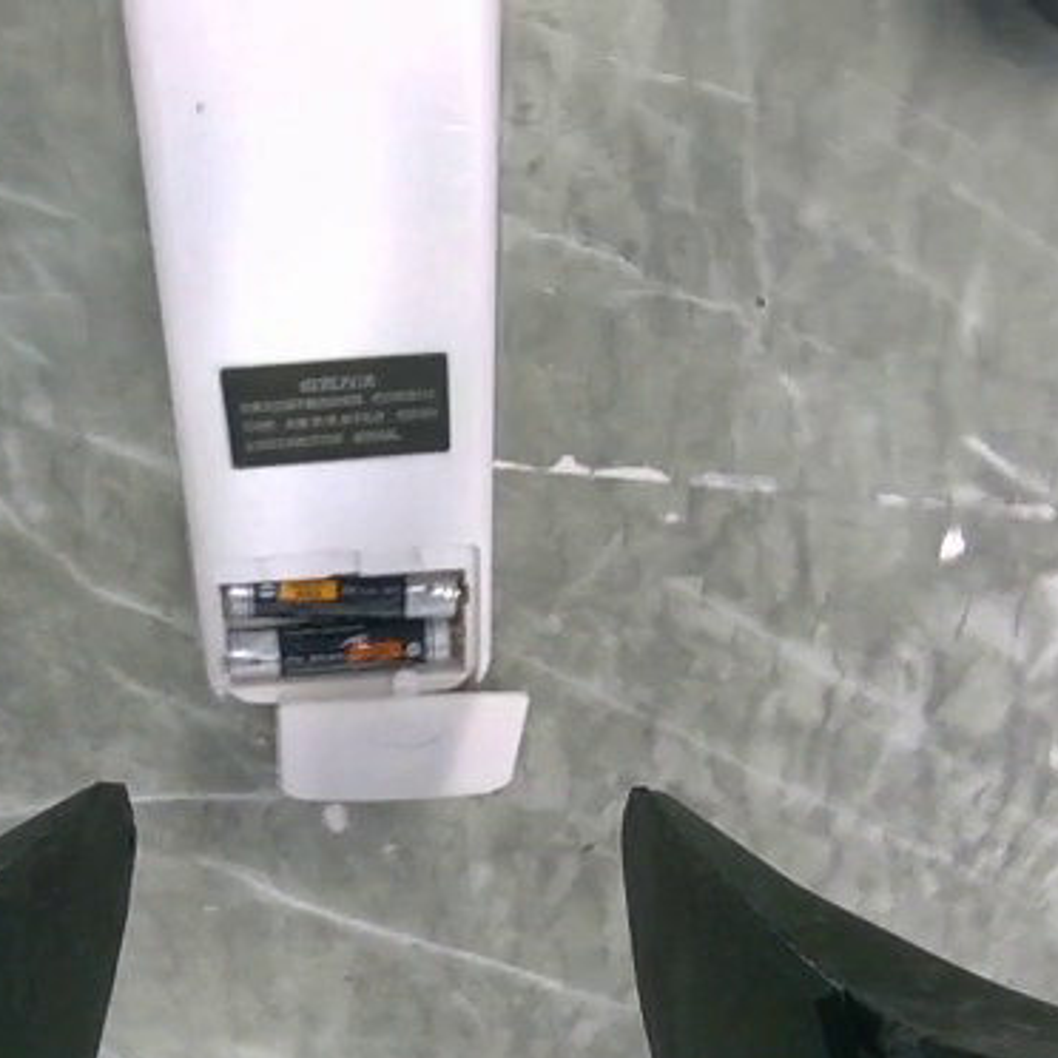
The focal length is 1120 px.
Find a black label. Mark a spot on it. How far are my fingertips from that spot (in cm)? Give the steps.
Where the fingertips would meet: pixel (370, 815), depth ≈ 14.9 cm
Black label: pixel (337, 410), depth ≈ 18.5 cm
Forward = object depth - fingertip depth = 18.5 - 14.9 = 3.6 cm
Right of the fingertips ≈ -0.7 cm
Down from the fingertips ≈ -6.2 cm
Distance = √(forward² + right² + down²) = √(3.6² + (-0.7)² + (-6.2)²) = 7.2 cm
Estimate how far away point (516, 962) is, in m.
0.278
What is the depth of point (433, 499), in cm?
19.5
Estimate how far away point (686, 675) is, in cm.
24.0
